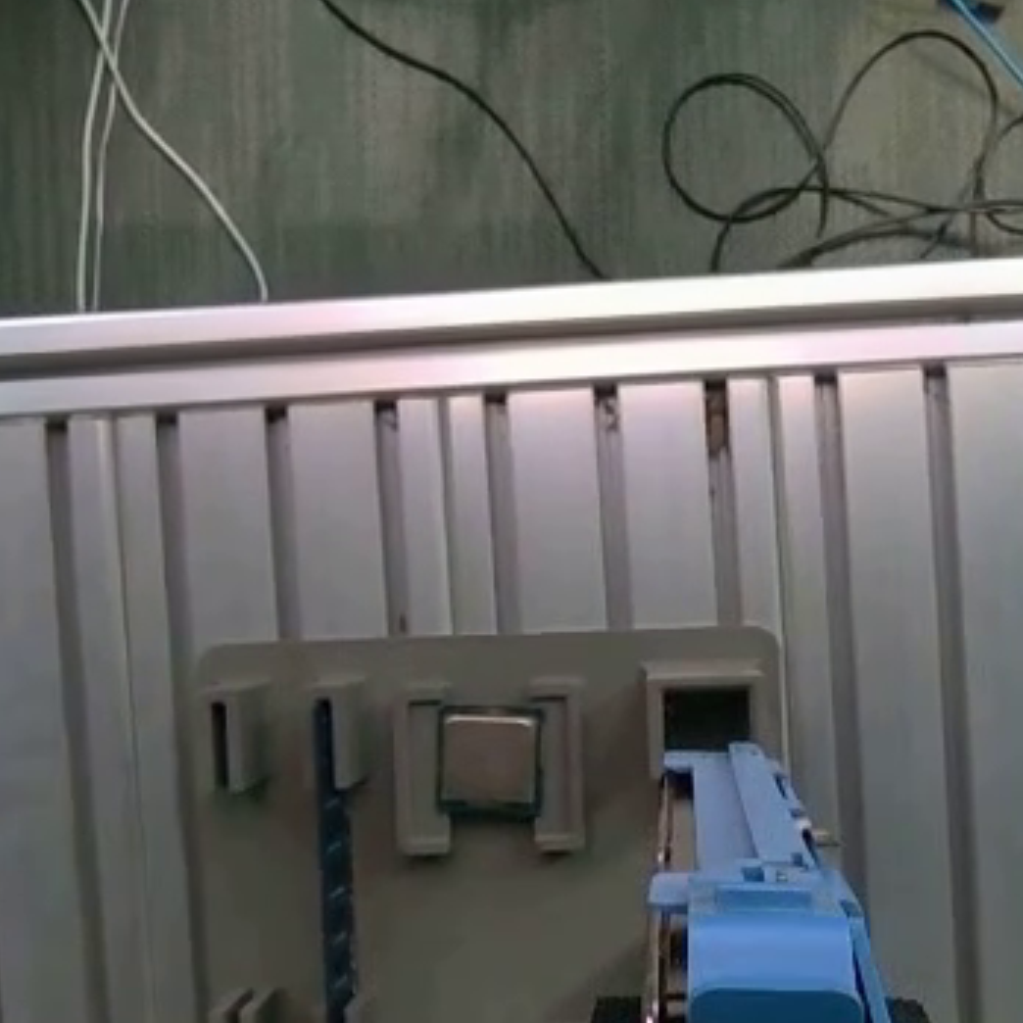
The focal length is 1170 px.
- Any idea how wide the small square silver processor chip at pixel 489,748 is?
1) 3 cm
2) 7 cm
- 1
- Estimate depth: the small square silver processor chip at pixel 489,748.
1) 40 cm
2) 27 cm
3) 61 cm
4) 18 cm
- 1
